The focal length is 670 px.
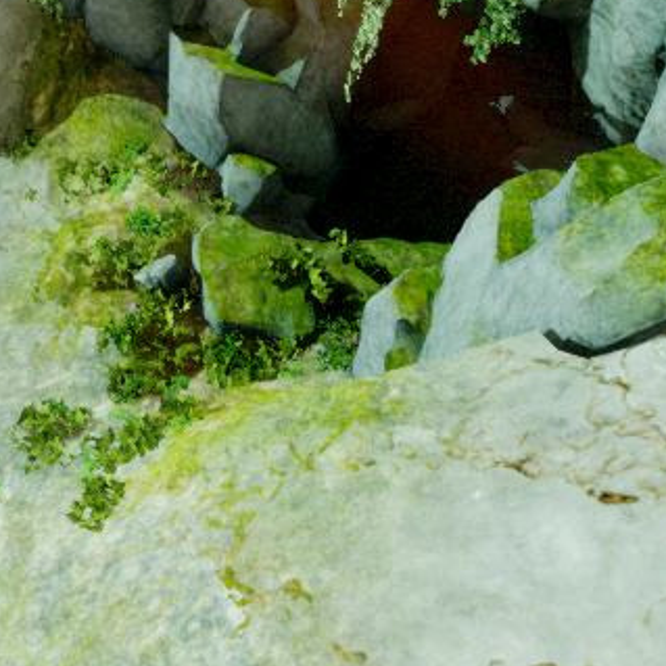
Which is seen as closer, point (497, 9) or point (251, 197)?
point (497, 9)

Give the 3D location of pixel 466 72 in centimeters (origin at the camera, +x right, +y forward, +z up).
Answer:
(382, 1986, 763)

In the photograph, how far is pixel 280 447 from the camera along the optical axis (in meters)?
7.87

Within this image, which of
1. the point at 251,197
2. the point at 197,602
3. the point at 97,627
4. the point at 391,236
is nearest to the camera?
the point at 197,602

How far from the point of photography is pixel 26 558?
9.19 meters

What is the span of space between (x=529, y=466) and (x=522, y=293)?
211 cm

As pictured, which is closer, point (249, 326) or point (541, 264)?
point (541, 264)

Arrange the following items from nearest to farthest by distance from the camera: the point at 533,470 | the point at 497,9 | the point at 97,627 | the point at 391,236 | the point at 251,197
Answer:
the point at 533,470, the point at 97,627, the point at 497,9, the point at 251,197, the point at 391,236

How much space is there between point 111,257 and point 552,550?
378 inches

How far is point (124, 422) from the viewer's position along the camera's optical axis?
11.0 metres

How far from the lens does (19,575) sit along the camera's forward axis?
29.5 feet

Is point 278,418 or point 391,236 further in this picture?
point 391,236

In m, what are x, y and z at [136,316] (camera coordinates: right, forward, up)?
(-3.64, 12.05, 0.31)

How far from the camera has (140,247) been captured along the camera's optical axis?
1287 cm

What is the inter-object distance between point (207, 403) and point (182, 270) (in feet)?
8.83

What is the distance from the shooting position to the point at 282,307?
12504mm

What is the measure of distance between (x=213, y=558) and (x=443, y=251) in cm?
1020

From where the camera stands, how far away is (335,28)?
12600mm

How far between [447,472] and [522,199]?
13.6 feet

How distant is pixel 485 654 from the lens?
18.8 feet

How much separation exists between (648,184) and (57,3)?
42.1ft

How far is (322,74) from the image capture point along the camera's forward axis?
1322 cm

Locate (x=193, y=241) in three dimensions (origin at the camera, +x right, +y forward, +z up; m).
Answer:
(-2.85, 13.26, 1.84)
